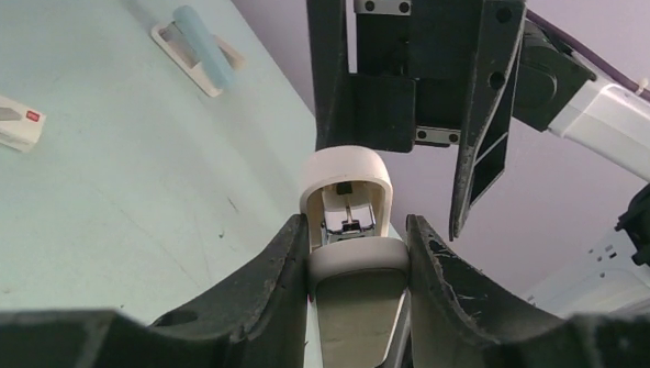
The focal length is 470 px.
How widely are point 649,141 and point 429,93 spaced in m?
0.210

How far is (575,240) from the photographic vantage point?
80.8cm

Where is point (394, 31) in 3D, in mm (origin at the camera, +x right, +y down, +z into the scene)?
(42, -90, 274)

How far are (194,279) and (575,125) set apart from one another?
0.352 metres

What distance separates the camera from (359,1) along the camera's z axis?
0.870 ft

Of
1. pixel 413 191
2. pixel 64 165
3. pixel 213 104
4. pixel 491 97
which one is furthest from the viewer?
pixel 413 191

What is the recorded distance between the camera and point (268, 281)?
0.092 metres

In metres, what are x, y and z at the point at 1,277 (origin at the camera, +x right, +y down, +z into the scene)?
(-0.207, 0.060, 0.322)

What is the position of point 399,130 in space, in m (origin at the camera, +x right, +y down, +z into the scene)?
(0.046, -0.034, 0.289)

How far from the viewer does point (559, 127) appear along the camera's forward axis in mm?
349

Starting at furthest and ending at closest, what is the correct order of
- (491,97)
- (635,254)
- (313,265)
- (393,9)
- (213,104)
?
(213,104) → (635,254) → (393,9) → (491,97) → (313,265)

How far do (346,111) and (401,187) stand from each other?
613mm

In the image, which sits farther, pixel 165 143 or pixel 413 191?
pixel 413 191

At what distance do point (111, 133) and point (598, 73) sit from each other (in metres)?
0.422

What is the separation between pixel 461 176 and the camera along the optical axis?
0.734 ft

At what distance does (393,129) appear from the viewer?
11.43 inches

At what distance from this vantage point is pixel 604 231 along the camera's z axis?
785mm

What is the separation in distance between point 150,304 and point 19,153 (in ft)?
0.500

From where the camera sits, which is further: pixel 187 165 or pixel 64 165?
pixel 187 165

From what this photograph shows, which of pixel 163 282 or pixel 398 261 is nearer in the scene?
pixel 398 261

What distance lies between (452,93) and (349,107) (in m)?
0.063

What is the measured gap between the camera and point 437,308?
7.7 centimetres

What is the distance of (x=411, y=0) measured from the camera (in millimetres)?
250
